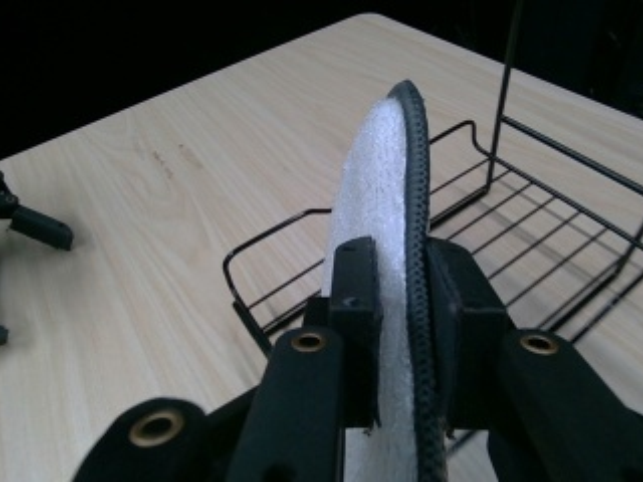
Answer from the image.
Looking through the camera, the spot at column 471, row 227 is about 29.8 cm away.
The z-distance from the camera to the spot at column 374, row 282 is 8.3 cm.
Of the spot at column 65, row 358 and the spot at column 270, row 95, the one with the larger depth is the spot at column 270, row 95.
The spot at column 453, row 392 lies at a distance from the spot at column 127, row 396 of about 23.7 cm.
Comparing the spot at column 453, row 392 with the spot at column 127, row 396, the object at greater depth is the spot at column 127, row 396.
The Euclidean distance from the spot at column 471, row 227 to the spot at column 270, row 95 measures 27.1 cm.
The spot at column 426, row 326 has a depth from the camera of 8.4 cm.
